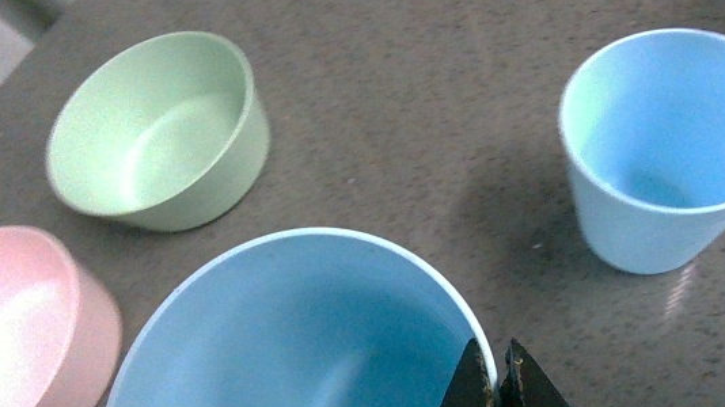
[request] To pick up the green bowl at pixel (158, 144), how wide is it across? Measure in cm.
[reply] 11.6
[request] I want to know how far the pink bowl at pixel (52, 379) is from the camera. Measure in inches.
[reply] 9.0
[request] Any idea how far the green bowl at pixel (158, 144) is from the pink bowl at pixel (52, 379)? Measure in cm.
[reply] 15.9
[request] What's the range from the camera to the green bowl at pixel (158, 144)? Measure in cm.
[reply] 33.6
